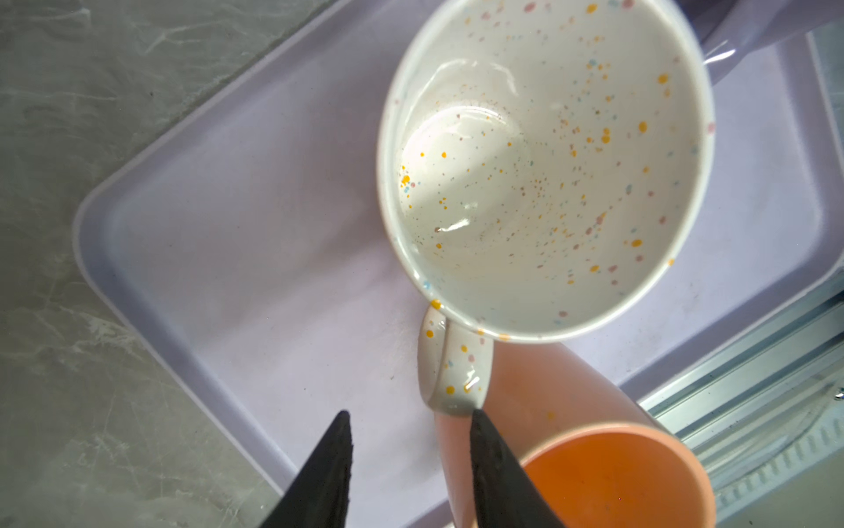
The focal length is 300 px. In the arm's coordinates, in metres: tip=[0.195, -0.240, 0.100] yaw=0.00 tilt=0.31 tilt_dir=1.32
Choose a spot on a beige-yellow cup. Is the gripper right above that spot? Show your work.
Beige-yellow cup: at (540, 400)
Where the gripper would land: (397, 324)
Offset right in the image ~ 0.047 m
Offset up in the image ~ 0.002 m
Image right, in the arm's axes = (cos(yaw), sin(yaw)) = (cos(0.00), sin(0.00)) = (1.000, 0.000)
Image up, in the arm's axes = (-sin(yaw), cos(yaw)) = (0.000, 1.000)
Move = offset right * image right + offset up * image up = 0.047 * (1.000, 0.000) + 0.002 * (0.000, 1.000) = (0.047, 0.002) m
New position = tip + move = (0.195, -0.240) + (0.047, 0.002) = (0.242, -0.238) m
Length of the move = sqrt(0.047**2 + 0.002**2) = 0.047 m
Lined up (within 0.02 m)? 0.047 >= 0.02, so no
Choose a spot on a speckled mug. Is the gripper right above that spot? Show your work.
Speckled mug: at (576, 149)
Where the gripper would land: (397, 324)
Offset right in the image ~ 0.070 m
Offset up in the image ~ 0.087 m
Image right, in the arm's axes = (cos(yaw), sin(yaw)) = (cos(0.00), sin(0.00)) = (1.000, 0.000)
Image up, in the arm's axes = (-sin(yaw), cos(yaw)) = (0.000, 1.000)
Move = offset right * image right + offset up * image up = 0.070 * (1.000, 0.000) + 0.087 * (0.000, 1.000) = (0.070, 0.087) m
New position = tip + move = (0.195, -0.240) + (0.070, 0.087) = (0.265, -0.153) m
Length of the move = sqrt(0.070**2 + 0.087**2) = 0.112 m
Lined up (within 0.02 m)? 0.112 >= 0.02, so no
